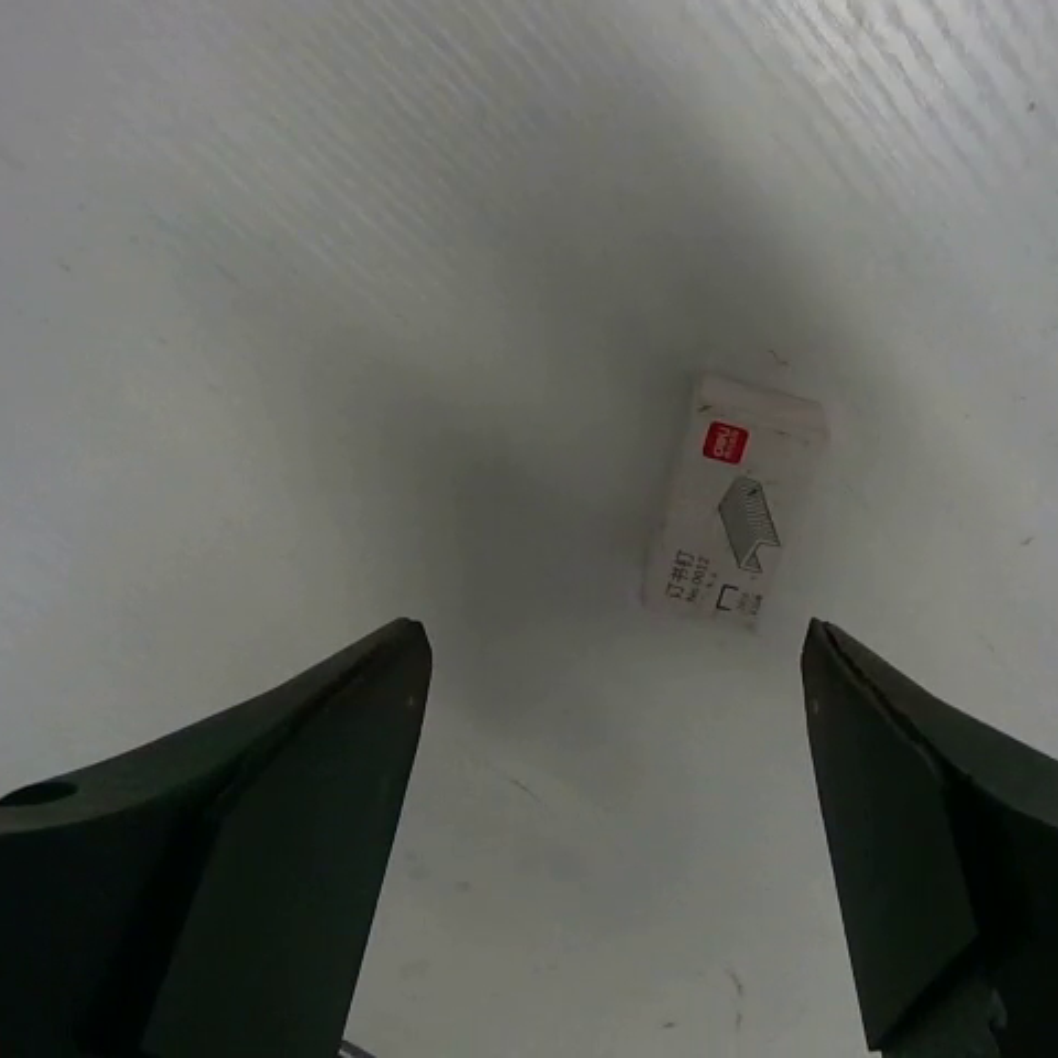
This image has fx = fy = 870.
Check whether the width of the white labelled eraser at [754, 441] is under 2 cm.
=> no
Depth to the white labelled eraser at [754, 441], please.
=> 190 mm from the camera.
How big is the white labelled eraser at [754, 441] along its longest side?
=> Best guess, 57 mm.
